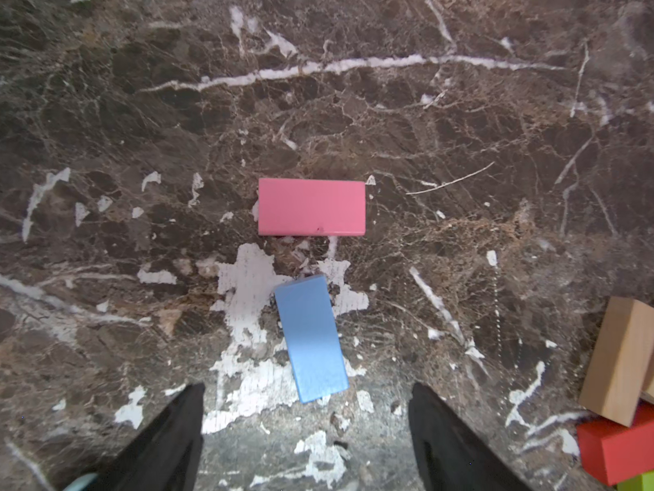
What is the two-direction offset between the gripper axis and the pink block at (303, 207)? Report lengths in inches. Left 0.1 inches; up 1.5 inches
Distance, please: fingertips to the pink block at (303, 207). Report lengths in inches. Approximately 3.5 inches
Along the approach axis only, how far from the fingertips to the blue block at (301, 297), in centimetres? Approximately 5.9 centimetres
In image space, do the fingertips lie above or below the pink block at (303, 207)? Below
